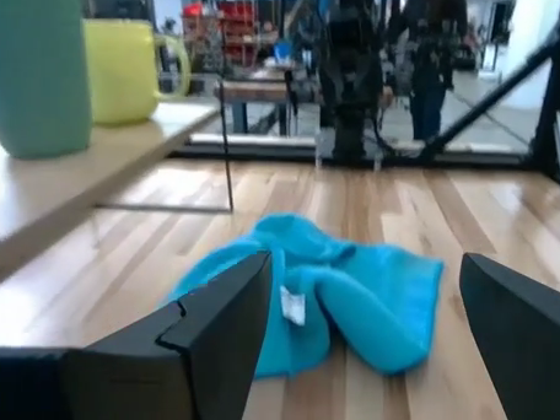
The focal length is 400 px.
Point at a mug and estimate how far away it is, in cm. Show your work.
Pixel: (120, 41)
Edge pixels: (134, 20), (143, 120)
Span in pixels = √((143 - 134)² + (120 - 20)²) = 100 px
True span ≈ 9.1 cm
Distance from the camera = focal length × true span / span in pixels = 400 × 9.1 / 100 = 36.4 cm
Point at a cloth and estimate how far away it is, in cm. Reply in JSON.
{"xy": [386, 278], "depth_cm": 40.2}
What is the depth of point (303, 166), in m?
0.734
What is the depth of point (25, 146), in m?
0.278
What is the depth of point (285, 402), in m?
0.275
